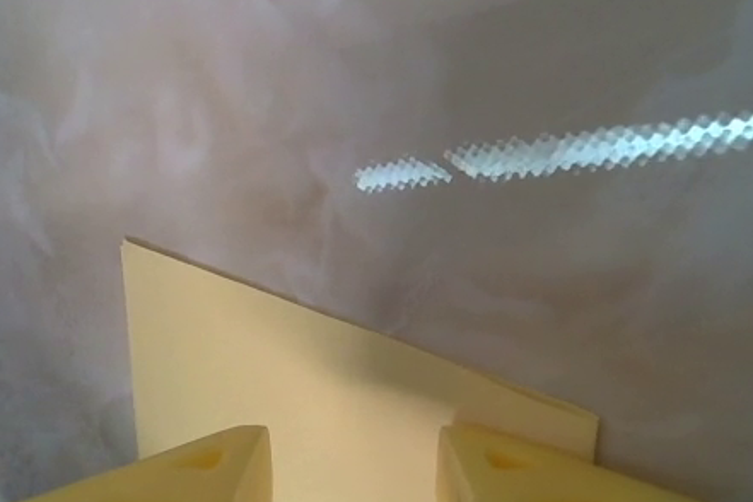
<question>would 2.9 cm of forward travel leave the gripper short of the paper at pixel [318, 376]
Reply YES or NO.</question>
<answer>NO</answer>
